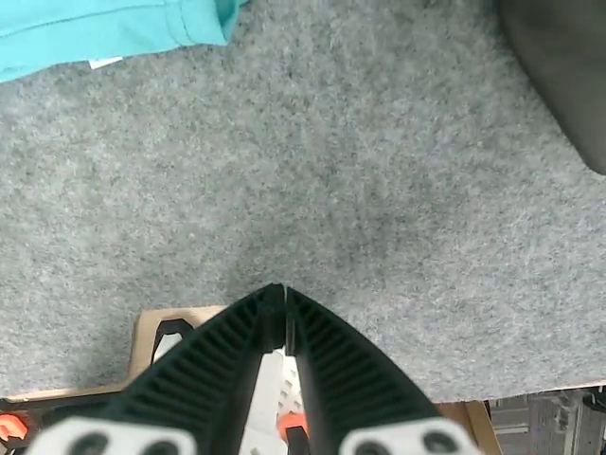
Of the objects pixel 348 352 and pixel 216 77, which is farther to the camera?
pixel 216 77

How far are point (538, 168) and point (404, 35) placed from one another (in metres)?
0.081

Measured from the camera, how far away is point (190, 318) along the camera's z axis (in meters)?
0.234

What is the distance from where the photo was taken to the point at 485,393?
9.86 inches

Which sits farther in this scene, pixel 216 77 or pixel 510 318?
pixel 510 318

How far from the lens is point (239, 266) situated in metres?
0.213

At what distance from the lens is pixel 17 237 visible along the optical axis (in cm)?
21.7

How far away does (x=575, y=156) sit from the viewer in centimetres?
18.1

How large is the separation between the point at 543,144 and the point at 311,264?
0.379ft

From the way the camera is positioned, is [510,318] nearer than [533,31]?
No

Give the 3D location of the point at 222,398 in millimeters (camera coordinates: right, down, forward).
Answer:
(-18, 35, 88)

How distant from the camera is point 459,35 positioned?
0.161 meters

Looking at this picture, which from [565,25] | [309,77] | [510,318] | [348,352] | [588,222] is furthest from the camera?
[510,318]

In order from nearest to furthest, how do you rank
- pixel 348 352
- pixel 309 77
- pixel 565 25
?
1. pixel 348 352
2. pixel 565 25
3. pixel 309 77

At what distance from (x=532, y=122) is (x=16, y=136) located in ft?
0.730

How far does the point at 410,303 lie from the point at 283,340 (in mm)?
116

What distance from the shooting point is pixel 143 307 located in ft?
0.768

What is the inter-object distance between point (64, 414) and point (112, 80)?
0.728 ft

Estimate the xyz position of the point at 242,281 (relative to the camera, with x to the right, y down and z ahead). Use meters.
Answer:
(-0.035, 0.027, 0.217)

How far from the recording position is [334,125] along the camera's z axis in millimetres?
180

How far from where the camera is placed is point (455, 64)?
0.543ft

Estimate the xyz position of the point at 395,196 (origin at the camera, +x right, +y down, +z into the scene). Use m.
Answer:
(0.038, -0.014, 0.194)
